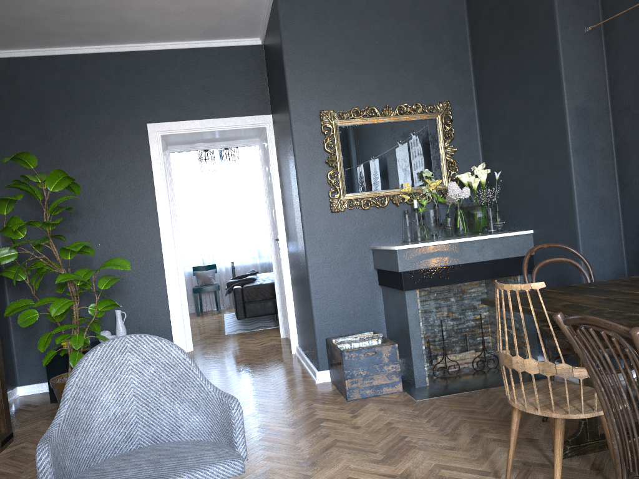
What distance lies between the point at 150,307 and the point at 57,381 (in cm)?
122

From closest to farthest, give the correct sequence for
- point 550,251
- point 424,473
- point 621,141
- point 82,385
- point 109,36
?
1. point 82,385
2. point 424,473
3. point 621,141
4. point 550,251
5. point 109,36

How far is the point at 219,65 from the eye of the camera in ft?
16.9

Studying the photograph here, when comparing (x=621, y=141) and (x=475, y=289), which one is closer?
(x=621, y=141)

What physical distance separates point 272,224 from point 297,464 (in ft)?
12.2

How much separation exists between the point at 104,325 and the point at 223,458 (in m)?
3.54

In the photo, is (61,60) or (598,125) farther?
(61,60)

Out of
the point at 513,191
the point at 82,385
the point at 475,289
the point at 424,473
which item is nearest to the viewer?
the point at 82,385

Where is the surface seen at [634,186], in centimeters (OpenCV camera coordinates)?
(185, -36, 325)

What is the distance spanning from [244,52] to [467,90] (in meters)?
2.12

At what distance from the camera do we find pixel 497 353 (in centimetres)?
430

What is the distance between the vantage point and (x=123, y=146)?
197 inches

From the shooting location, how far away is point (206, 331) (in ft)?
23.9

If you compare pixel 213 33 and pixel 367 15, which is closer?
pixel 367 15

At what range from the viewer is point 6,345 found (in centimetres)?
473

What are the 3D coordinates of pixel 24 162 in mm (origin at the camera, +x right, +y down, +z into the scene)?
(-2058, -600, 3863)

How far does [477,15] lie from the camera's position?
13.8 feet

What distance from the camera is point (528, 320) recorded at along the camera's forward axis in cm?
388

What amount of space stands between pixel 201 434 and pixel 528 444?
1573 millimetres

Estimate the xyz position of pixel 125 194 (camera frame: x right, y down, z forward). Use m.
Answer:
(-1.76, -0.49, 5.01)

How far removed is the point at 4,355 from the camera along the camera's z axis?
4.66 metres

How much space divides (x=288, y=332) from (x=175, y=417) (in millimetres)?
4085

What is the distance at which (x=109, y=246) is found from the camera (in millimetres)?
4985
